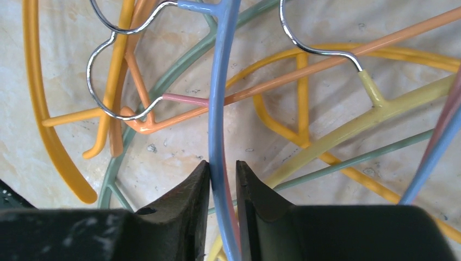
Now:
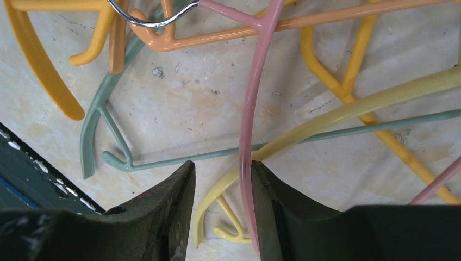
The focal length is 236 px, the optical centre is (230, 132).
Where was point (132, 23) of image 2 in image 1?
[122, 119]
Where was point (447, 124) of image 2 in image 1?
[410, 152]
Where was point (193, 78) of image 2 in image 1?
[180, 148]
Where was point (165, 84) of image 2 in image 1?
[159, 157]
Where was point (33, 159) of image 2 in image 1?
hidden
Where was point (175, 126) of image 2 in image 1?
hidden
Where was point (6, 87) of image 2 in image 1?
[41, 179]
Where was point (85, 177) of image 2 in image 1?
hidden
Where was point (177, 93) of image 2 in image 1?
[169, 163]
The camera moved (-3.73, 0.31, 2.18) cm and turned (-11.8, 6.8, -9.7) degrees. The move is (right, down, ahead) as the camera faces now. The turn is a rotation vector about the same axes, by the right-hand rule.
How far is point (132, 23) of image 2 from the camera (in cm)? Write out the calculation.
Match in image 1: (122, 119)
Lens distortion: small
Without the rotation = (122, 119) rotated by (11.8, -6.8, 9.7) degrees = (89, 44)
Parallax in x = 89 - 132 = -43 px
Pixels from centre = 89 - 230 = -141 px
Depth = (focal length * move right - pixels from centre * move ahead) / parallax = (236 * (-3.73) - (-141) * 2.18) / (-43) = (-880.28 - (-307.38)) / (-43) = -572.9 / (-43) = 13.3 cm
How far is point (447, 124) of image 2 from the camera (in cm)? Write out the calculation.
Match in image 1: (410, 152)
Lens distortion: small
Without the rotation = (410, 152) rotated by (11.8, -6.8, 9.7) degrees = (367, 129)
Parallax in x = 367 - 447 = -80 px
Pixels from centre = 367 - 230 = 137 px
Depth = (focal length * move right - pixels from centre * move ahead) / parallax = (236 * (-3.73) - 137 * 2.18) / (-80) = (-880.28 - 298.66) / (-80) = -1178.94 / (-80) = 14.7 cm
